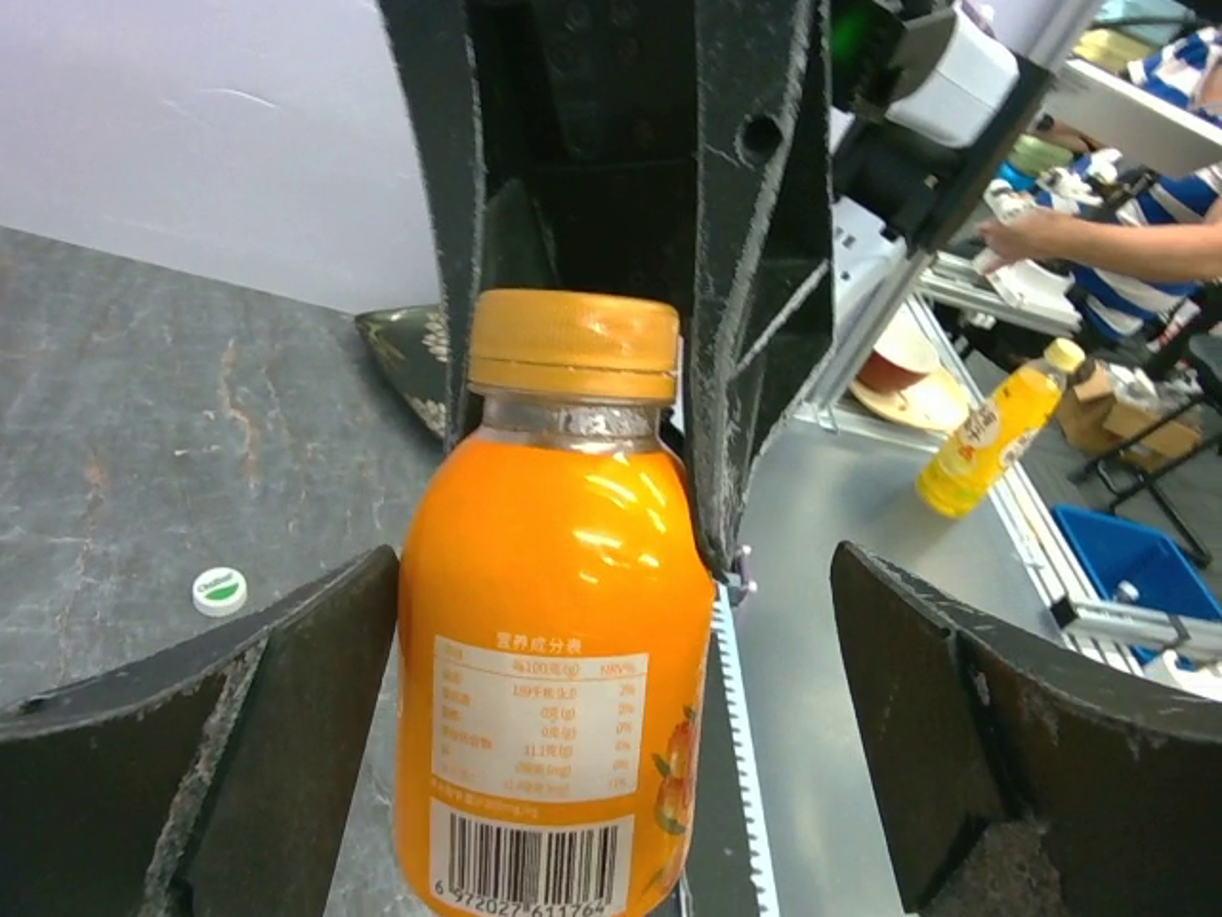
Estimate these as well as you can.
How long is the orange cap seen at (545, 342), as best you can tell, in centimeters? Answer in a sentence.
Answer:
Measured along its longest side, the orange cap seen at (545, 342) is about 3.8cm.
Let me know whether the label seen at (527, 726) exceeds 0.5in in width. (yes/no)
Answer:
Yes
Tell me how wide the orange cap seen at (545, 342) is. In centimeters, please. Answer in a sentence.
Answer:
The real-world width of the orange cap seen at (545, 342) is close to 1.7cm.
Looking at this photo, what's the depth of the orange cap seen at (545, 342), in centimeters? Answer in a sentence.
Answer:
In this image, the depth of the orange cap seen at (545, 342) is roughly 12.9cm.
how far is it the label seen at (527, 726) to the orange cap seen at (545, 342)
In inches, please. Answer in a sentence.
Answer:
The segment joining the label seen at (527, 726) and the orange cap seen at (545, 342) has a length of 2.6in.
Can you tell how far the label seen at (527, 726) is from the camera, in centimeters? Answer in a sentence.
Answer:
The distance between the lens and the label seen at (527, 726) is 12.6cm.
